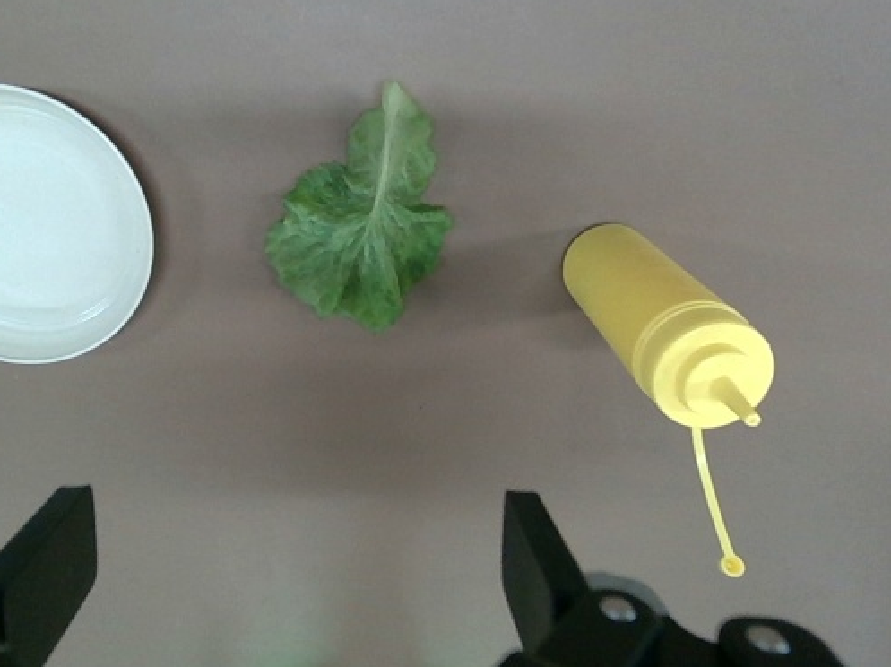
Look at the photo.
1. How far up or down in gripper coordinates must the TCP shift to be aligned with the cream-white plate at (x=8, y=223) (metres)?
Up by 0.045 m.
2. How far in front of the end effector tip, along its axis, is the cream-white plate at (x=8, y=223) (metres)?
About 0.334 m.
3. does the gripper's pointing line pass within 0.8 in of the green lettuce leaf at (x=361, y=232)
No.
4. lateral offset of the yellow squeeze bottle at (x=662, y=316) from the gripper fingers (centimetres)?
Right by 17.3 cm.
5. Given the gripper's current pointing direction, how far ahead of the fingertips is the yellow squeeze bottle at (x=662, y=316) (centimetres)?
About 19.3 cm.
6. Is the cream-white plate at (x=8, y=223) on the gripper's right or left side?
Left.
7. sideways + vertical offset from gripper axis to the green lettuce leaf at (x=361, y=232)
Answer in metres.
Right by 0.020 m / up by 0.039 m.
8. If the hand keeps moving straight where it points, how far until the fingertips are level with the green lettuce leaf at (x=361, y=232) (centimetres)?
About 31.9 cm.
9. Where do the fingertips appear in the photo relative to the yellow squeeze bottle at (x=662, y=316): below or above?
Below.
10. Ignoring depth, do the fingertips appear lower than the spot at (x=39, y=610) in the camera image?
No.
